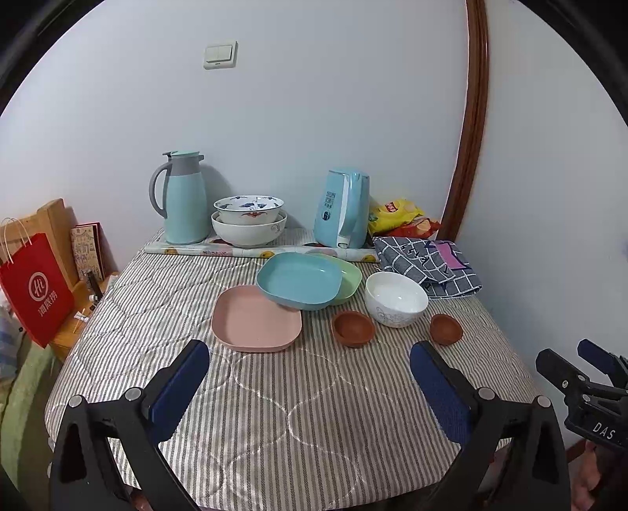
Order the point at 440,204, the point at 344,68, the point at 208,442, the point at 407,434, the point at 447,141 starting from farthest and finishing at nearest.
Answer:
the point at 440,204, the point at 447,141, the point at 344,68, the point at 407,434, the point at 208,442

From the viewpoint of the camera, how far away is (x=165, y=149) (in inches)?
21.13

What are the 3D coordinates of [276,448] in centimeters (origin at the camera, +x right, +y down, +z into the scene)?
(-4.0, 20.4, 22.6)

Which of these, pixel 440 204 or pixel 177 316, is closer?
pixel 177 316

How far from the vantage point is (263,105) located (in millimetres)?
524

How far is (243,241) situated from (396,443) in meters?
0.491

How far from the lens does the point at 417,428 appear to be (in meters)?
0.255

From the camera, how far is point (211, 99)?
48.7 centimetres

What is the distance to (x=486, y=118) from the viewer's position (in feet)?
1.670

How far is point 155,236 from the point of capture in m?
0.594

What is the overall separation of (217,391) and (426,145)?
32.70 inches

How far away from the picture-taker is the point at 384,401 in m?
0.291

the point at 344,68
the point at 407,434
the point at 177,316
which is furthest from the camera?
the point at 344,68

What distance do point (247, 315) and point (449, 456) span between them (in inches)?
15.31

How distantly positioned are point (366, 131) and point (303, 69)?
0.256m

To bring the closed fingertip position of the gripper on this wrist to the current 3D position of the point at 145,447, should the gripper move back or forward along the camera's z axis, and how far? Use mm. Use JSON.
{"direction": "back", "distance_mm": 88}

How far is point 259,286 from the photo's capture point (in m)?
0.375

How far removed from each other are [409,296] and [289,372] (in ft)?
0.884

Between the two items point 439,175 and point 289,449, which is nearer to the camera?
point 289,449

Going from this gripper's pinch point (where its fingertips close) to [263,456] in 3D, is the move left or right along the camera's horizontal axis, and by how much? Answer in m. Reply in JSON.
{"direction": "left", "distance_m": 0.053}

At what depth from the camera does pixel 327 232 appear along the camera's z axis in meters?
0.605

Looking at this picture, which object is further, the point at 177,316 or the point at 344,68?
the point at 344,68

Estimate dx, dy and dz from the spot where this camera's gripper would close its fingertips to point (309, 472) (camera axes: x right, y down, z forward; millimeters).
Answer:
(-1, 190, 74)

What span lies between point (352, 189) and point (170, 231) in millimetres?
462

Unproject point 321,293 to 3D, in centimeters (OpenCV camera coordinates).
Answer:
(1.8, 3.3, 40.8)

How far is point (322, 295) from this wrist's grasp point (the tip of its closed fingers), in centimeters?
27.1

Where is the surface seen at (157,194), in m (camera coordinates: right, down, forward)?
(-0.448, -0.230, 0.575)
